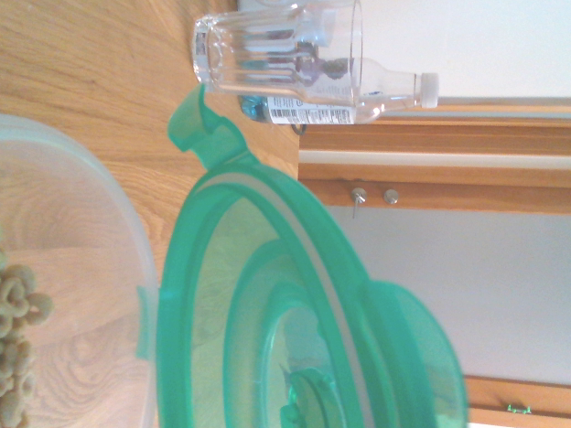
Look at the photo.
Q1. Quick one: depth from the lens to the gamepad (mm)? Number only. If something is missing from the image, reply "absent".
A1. absent

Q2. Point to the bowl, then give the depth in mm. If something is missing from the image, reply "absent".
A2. (64, 295), 309 millimetres

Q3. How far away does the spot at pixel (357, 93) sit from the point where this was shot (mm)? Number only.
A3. 468

